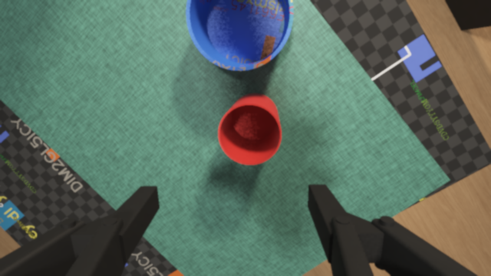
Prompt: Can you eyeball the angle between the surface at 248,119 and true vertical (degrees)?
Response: 90°

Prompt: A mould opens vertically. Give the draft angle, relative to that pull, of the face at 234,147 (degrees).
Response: 1°

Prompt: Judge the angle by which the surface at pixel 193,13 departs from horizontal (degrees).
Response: 89°

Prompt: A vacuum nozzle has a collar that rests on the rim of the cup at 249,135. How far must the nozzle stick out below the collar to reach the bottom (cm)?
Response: 8.2 cm

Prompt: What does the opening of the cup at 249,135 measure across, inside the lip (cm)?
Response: 5.8 cm

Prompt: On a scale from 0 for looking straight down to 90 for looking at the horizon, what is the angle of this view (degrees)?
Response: 16°

